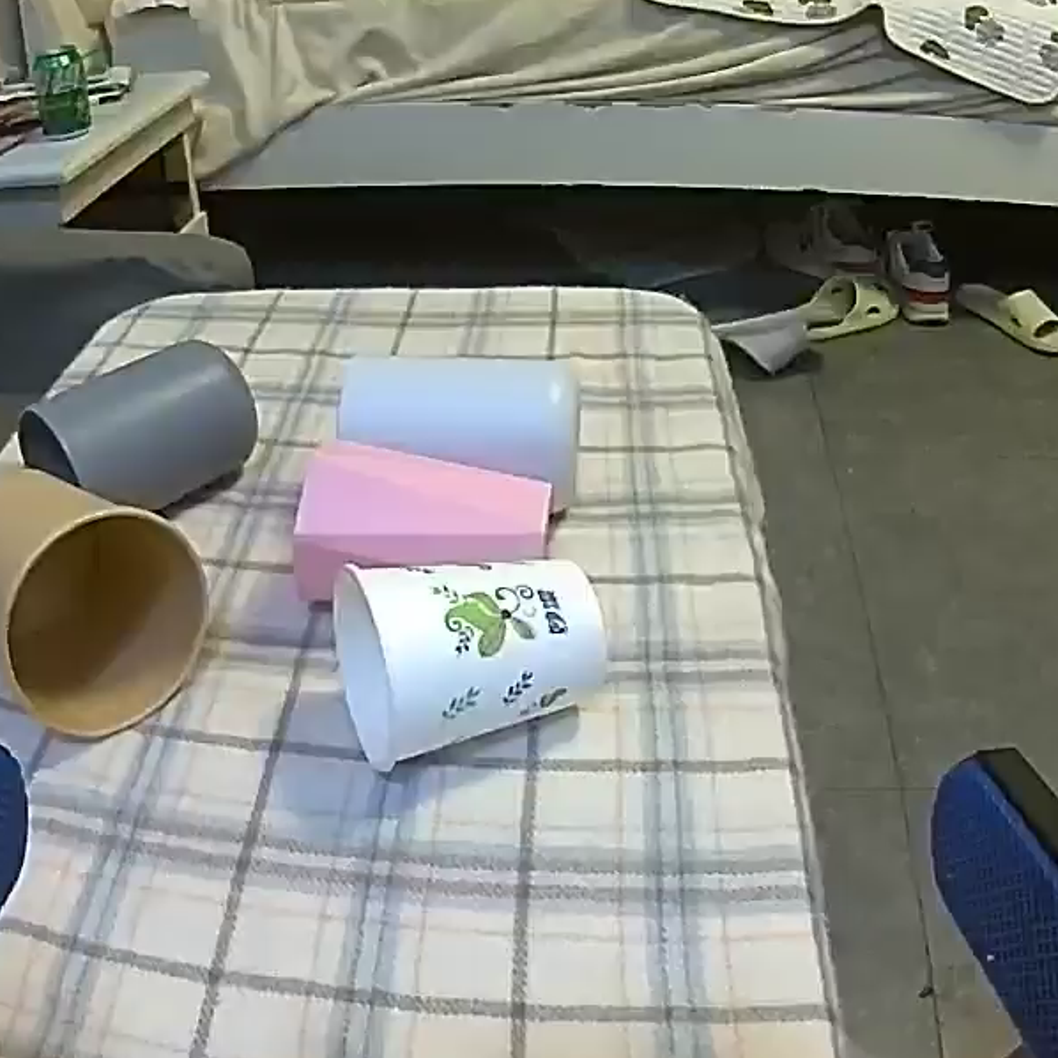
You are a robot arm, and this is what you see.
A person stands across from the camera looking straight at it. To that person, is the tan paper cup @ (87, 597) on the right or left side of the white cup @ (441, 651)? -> right
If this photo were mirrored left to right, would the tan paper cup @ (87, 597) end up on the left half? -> no
